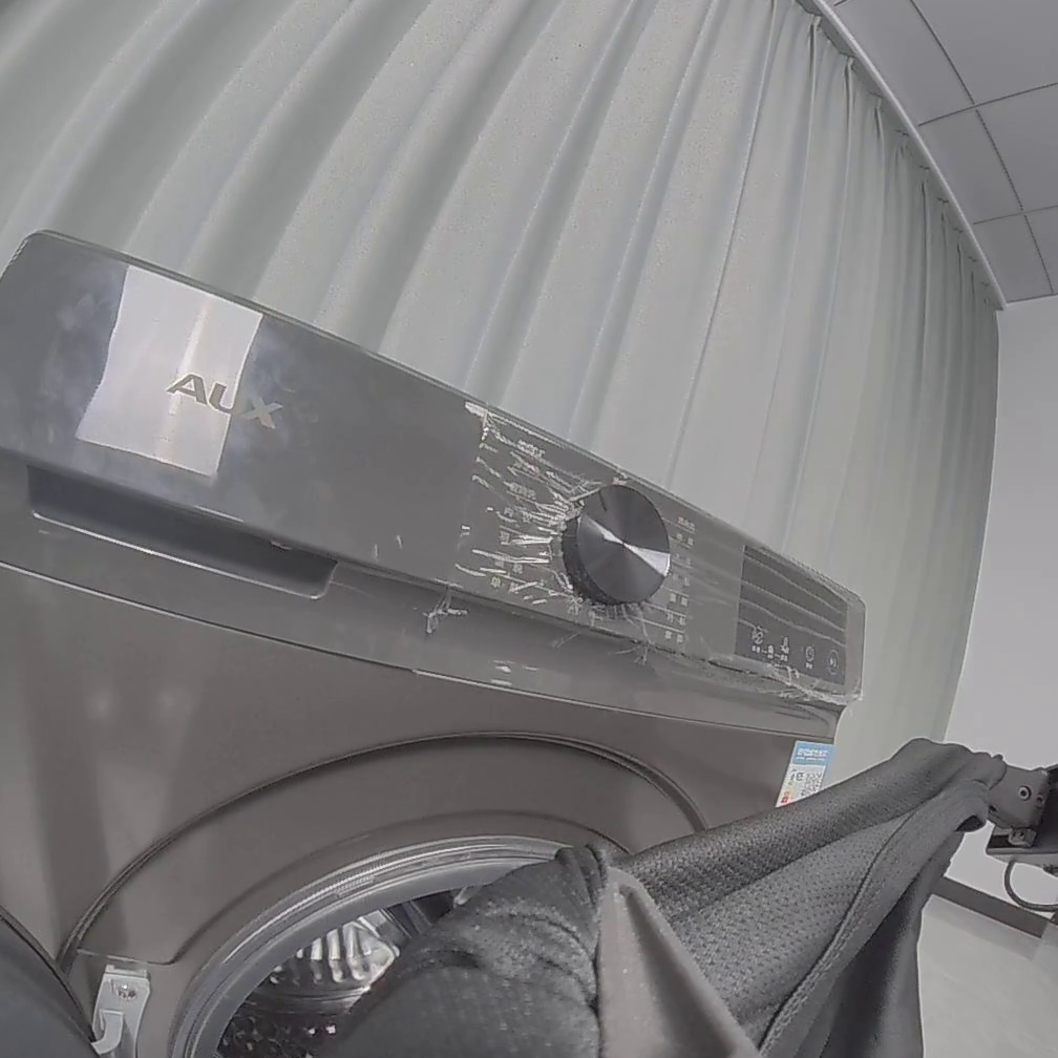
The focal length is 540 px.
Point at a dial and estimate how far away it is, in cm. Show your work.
Location: (616, 537)
Edges: (617, 484), (617, 606)
Size in pixels = 606 - 484 = 122 px
True size ~ 6.1 cm
Depth = focal length * true size / size in pixels = 540 * 6.1 / 122 = 27.0 cm
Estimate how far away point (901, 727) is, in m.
1.744
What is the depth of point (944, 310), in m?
1.776
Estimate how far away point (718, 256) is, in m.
1.046
